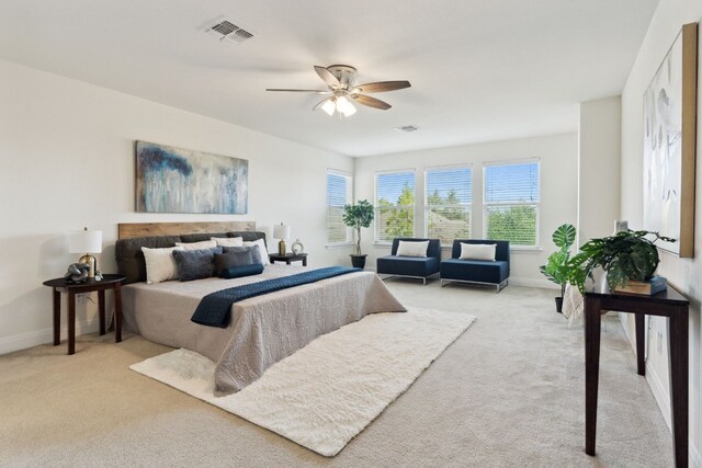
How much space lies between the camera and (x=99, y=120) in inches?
152

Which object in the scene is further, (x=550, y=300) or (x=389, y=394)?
(x=550, y=300)

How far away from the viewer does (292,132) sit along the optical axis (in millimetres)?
5785

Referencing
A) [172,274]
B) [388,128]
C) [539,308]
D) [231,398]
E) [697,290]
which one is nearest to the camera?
[697,290]

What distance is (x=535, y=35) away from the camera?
2818 mm

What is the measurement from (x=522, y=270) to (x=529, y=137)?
2.36 m

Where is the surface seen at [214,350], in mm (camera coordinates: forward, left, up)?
(2906, 1112, -946)

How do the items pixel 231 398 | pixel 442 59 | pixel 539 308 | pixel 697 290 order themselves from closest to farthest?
pixel 697 290, pixel 231 398, pixel 442 59, pixel 539 308

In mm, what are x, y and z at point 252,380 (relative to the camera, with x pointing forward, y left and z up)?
(2602, 715, -1071)

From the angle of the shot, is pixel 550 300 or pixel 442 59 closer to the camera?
pixel 442 59

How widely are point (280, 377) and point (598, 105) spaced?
464 cm

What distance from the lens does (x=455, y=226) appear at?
7.16 m

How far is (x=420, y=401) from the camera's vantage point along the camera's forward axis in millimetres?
2346

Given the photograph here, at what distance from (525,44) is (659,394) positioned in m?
2.73

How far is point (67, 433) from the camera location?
200cm

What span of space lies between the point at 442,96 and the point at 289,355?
10.8 ft

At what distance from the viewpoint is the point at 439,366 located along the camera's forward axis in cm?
291

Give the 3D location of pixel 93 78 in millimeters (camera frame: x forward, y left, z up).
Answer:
(3609, 2600, 1575)

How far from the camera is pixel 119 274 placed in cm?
389

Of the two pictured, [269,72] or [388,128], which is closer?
[269,72]

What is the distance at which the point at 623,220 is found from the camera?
3689 millimetres

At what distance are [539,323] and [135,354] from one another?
4170mm

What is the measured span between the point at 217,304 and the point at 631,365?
335cm
